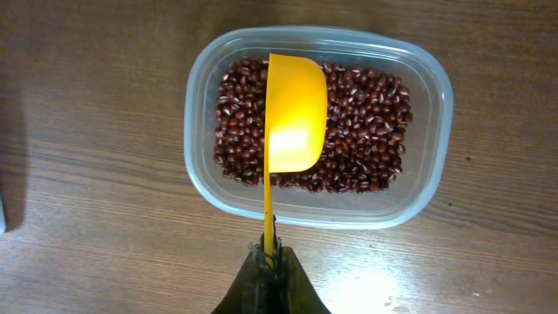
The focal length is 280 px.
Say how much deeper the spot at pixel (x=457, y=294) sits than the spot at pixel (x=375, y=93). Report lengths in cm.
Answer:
6.7 centimetres
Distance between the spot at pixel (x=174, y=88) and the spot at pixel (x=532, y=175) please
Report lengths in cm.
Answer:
31.9 centimetres
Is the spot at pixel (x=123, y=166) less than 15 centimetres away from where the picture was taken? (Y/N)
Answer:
N
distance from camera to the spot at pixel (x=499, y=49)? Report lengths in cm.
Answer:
22.8 centimetres
